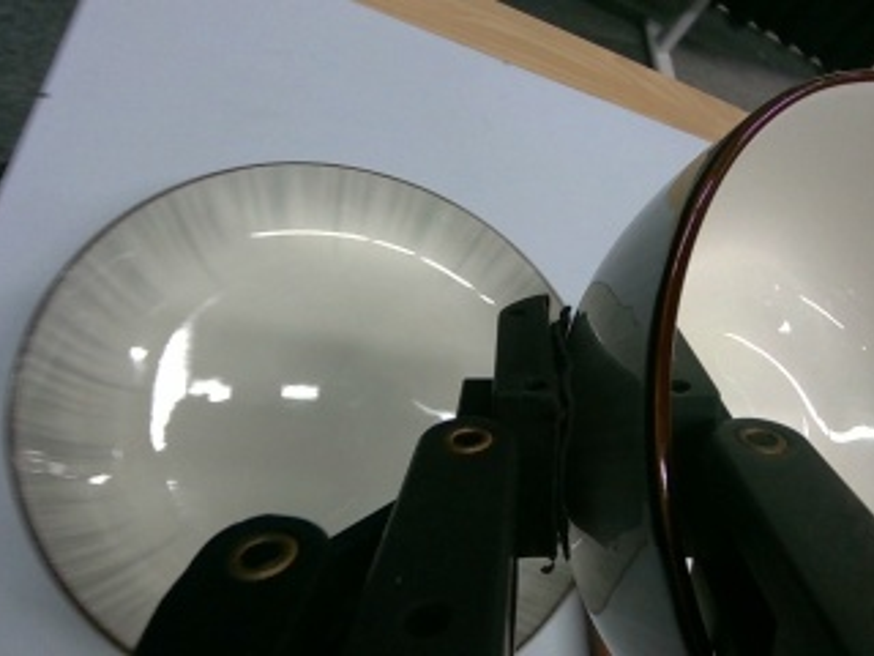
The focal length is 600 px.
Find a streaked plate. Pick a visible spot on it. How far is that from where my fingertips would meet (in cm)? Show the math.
Where the fingertips would meet: at (575, 367), depth ≈ 11.4 cm
Streaked plate: at (244, 370), depth ≈ 19.7 cm
Forward = object depth − fingertip depth = 19.7 − 11.4 = 8.3 cm
Right of the fingertips ≈ -10.3 cm
Down from the fingertips ≈ 0.6 cm
Total distance = √(forward² + right² + down²) = √(8.3² + (-10.3)² + 0.6²) = 13.2 cm
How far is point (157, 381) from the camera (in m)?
0.181
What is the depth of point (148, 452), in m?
0.172
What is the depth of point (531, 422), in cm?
8.2
